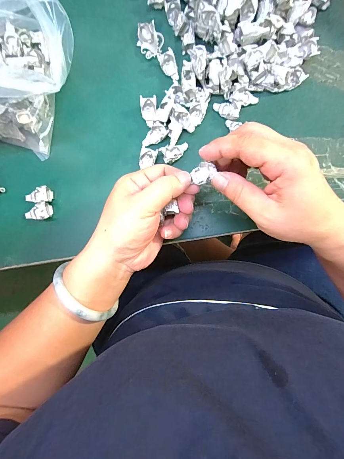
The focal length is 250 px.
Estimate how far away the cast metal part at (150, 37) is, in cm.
29.5
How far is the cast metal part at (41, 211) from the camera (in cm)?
28.3
